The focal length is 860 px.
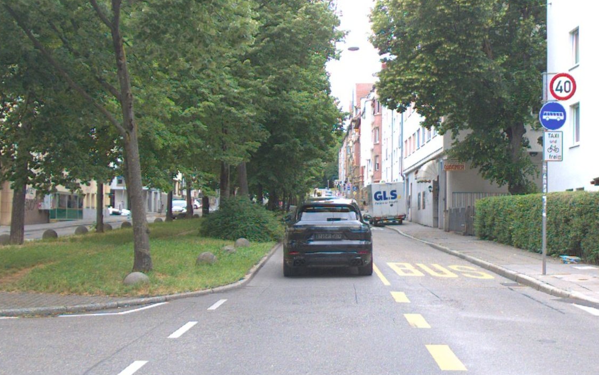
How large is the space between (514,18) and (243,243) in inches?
833

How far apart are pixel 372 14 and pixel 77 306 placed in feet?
91.0

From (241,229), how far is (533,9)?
18603mm

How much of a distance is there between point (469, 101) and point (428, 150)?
10.2 meters

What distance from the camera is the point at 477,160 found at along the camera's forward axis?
129ft

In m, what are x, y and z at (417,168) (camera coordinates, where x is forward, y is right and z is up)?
(58.78, 8.04, 1.27)

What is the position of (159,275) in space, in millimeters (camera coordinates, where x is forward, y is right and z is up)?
(16494, -2618, -1581)

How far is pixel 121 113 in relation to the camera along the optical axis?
59.6 ft

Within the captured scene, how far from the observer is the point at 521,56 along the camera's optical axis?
40.2 meters

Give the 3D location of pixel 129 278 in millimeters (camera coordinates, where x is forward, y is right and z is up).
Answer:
(15624, -3013, -1549)

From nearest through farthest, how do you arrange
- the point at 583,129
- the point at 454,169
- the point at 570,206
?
the point at 570,206, the point at 583,129, the point at 454,169

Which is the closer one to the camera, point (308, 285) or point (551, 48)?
point (308, 285)

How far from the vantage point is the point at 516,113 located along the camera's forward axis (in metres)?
38.5

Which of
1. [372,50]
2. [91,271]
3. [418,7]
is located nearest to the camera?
[91,271]

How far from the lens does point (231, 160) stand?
27.9m

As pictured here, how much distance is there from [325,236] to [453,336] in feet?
26.0

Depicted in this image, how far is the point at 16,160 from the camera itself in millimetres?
19550

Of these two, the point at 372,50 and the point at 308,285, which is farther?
the point at 372,50

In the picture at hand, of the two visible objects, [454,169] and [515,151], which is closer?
[515,151]

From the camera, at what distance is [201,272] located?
17.6 meters

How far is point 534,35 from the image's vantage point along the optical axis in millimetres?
45986

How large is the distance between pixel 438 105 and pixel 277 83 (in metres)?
9.73

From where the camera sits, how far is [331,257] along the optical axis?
17.8 meters
